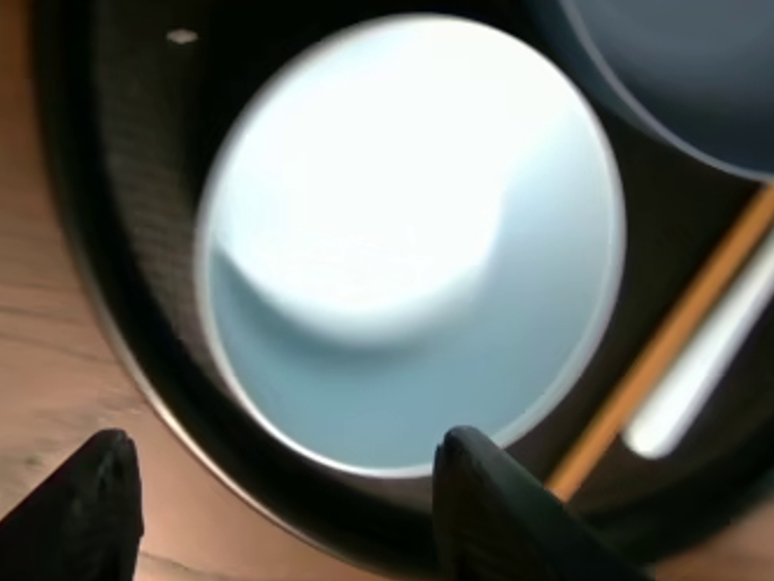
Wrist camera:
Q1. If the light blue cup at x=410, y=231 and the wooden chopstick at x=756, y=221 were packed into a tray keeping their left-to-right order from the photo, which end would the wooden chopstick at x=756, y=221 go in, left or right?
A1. Right

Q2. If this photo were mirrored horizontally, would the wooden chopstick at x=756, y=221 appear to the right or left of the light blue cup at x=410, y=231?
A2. Left

